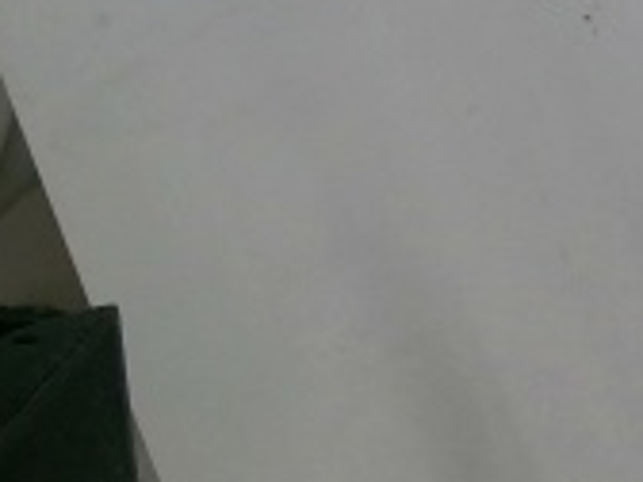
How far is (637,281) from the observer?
24.5cm

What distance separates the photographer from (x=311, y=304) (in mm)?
263

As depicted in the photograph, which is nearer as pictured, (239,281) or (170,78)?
(239,281)

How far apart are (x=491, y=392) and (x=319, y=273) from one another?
66 millimetres

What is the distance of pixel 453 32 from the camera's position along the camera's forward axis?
28.0cm

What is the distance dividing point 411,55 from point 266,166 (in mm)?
61

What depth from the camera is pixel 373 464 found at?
24.4 cm

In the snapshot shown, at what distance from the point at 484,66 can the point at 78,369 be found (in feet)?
0.710

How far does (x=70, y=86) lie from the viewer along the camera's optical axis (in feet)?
0.992

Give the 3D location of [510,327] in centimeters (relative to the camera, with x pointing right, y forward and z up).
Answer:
(5.8, 24.8, -2.6)

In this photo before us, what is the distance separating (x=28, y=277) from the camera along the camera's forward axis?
0.915m

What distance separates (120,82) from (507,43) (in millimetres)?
132

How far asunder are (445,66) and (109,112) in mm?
115

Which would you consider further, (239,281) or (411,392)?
(239,281)

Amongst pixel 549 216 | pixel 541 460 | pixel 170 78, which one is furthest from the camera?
pixel 170 78

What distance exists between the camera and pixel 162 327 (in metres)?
0.270

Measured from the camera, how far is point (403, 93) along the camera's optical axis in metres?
0.277

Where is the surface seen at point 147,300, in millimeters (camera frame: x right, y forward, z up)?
(-55, 274, -19)

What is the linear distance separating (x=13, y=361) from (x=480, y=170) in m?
0.200

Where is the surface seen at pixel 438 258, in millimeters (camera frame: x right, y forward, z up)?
(37, 259, -6)

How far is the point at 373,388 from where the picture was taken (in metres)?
0.251

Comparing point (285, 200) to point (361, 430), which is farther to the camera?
point (285, 200)

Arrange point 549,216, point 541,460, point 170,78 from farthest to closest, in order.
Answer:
point 170,78, point 549,216, point 541,460
